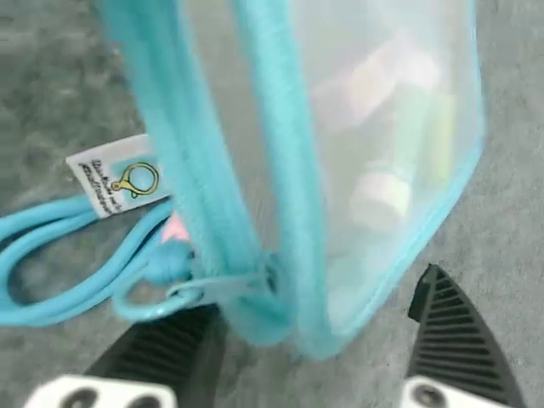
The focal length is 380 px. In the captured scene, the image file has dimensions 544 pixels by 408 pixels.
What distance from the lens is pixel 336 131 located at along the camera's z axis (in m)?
0.184

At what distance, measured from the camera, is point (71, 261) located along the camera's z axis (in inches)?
5.53

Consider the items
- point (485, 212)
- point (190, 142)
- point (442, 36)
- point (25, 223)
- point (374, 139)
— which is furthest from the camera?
point (485, 212)

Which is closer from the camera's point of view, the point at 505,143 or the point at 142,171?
the point at 142,171

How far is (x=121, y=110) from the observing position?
14.8cm

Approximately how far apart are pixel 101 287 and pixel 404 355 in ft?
0.563

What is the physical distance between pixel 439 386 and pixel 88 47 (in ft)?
0.502

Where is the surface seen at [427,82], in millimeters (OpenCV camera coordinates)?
(85, -70, 221)

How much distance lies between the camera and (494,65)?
0.272 m

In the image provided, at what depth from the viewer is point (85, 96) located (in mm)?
141

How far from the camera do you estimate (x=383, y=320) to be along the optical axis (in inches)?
8.53

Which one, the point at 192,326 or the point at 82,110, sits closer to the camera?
the point at 192,326

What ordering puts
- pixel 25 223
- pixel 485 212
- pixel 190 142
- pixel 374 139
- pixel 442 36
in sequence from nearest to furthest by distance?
pixel 190 142 → pixel 25 223 → pixel 374 139 → pixel 442 36 → pixel 485 212

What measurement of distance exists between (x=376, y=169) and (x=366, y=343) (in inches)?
3.75

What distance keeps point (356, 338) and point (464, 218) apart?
11.3 cm

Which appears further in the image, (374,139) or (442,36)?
(442,36)

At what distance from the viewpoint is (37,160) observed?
0.442ft

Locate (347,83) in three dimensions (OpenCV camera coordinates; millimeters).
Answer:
(33, -59, 188)

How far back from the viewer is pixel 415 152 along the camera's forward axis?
0.214 m

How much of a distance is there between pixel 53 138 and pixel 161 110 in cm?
7.0

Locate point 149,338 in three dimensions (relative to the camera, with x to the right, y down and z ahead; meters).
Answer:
(-0.030, 0.031, 0.089)

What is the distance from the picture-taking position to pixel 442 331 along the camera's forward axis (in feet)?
0.316

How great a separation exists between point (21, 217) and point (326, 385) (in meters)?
0.157
